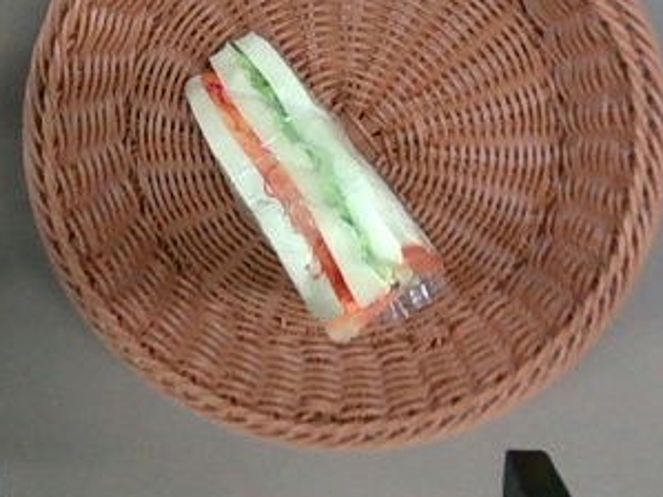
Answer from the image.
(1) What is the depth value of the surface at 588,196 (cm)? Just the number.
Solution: 41.4
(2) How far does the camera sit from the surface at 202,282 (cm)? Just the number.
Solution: 45.8
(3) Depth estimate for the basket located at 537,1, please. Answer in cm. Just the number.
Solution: 39.2
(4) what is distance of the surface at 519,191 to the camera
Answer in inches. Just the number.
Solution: 16.9
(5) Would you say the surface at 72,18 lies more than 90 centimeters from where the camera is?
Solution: no
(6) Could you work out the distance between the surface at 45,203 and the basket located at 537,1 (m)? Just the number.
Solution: 0.249
